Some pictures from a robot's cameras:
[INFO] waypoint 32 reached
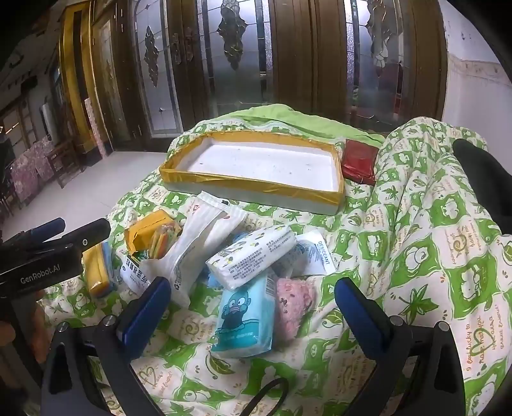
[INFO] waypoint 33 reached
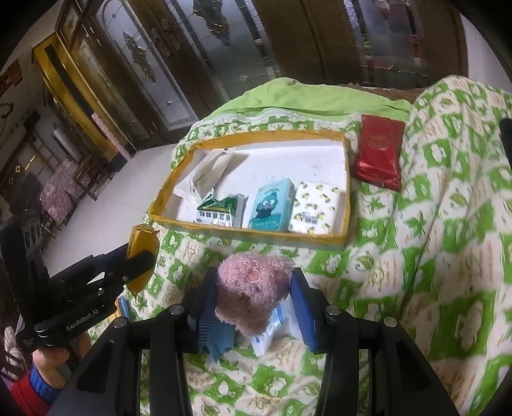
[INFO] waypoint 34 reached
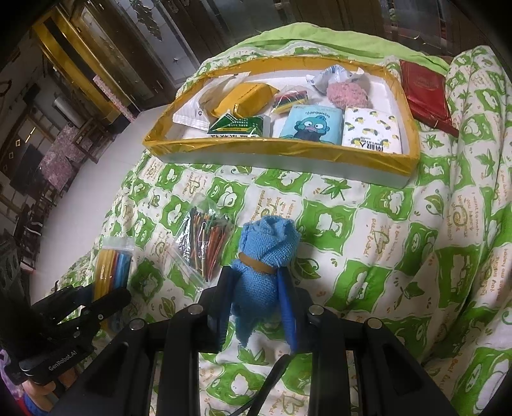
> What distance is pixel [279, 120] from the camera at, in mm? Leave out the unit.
209
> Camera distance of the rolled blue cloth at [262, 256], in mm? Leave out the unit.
113
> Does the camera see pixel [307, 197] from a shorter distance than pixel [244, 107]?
yes
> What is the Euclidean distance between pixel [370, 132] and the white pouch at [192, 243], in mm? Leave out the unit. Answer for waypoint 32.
686
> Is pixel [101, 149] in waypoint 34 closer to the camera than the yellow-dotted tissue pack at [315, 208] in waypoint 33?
no
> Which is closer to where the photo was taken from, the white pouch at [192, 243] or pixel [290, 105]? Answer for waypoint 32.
white pouch at [192, 243]
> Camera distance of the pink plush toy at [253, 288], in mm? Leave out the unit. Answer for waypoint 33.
105
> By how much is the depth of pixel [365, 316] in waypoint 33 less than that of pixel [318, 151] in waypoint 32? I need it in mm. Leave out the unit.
253
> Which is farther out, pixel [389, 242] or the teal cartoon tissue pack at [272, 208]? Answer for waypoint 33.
teal cartoon tissue pack at [272, 208]
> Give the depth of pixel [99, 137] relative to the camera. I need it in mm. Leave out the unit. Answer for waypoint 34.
2015
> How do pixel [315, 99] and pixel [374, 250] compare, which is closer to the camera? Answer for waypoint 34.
pixel [374, 250]
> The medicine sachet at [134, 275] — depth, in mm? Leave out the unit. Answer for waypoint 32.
196
